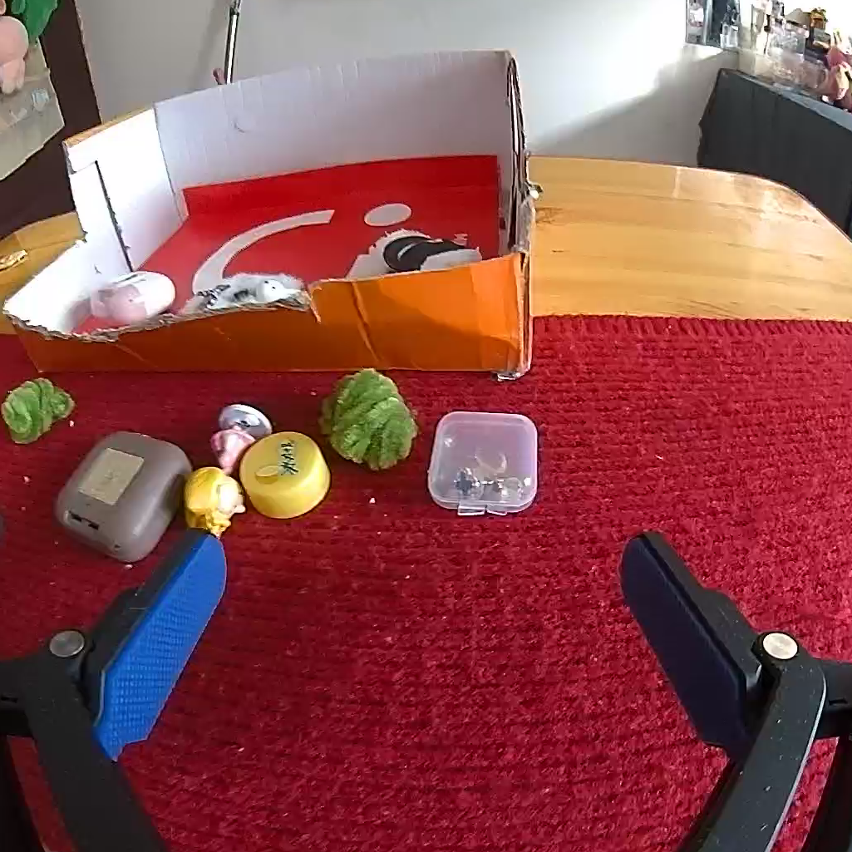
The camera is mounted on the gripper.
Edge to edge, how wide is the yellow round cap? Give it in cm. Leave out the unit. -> 2.9
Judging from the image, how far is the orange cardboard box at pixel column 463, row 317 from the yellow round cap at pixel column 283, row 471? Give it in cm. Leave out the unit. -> 8.3
